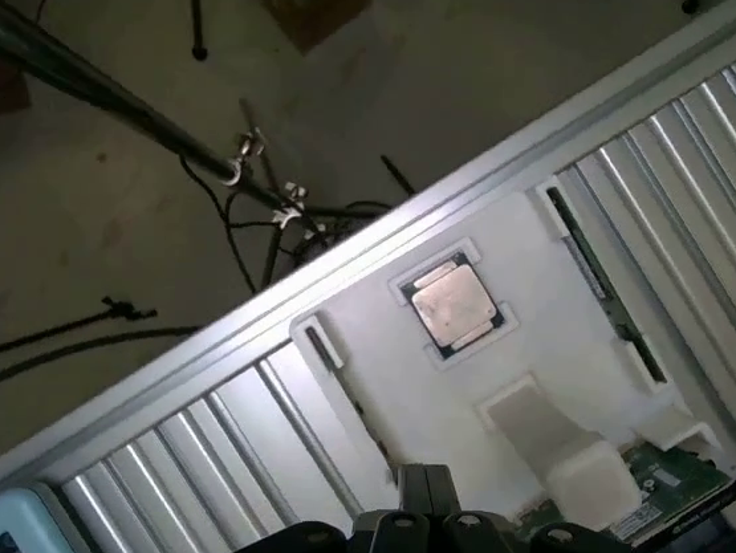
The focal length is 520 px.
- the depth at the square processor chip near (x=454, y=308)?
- 31.7 cm
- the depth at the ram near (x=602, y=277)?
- 30.6 cm
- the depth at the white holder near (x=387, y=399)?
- 33.0 cm
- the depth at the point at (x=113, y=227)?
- 122.2 cm
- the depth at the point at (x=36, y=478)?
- 34.3 cm
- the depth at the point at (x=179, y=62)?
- 122.6 cm
